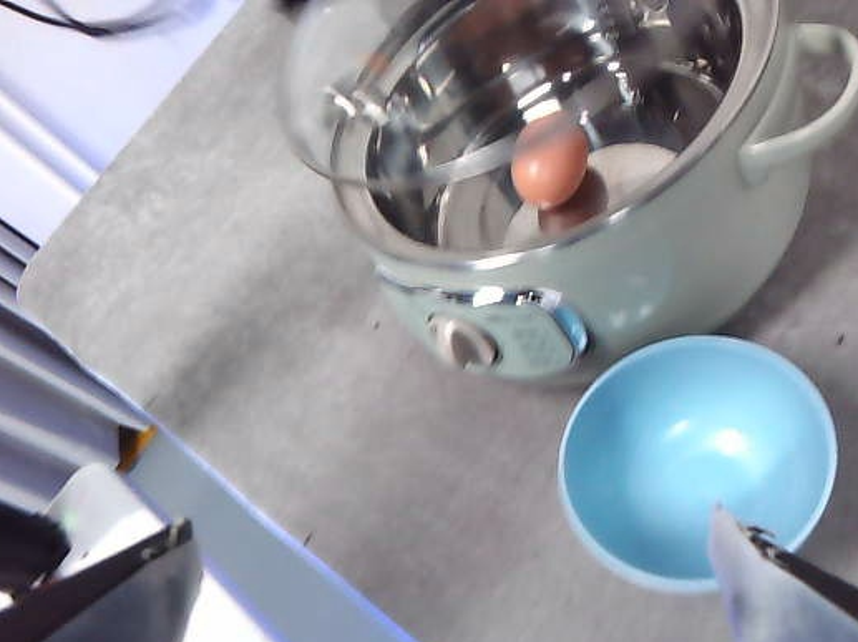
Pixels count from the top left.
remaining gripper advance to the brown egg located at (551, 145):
13 inches.
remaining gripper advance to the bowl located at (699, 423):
9 inches.
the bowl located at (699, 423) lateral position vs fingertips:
5 inches to the right.
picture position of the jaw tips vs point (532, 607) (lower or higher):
Higher.
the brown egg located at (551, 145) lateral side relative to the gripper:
Right.
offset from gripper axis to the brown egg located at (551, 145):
2 inches to the right, 2 inches up.
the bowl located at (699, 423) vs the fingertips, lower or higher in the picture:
Higher.
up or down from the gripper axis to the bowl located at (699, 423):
Down.
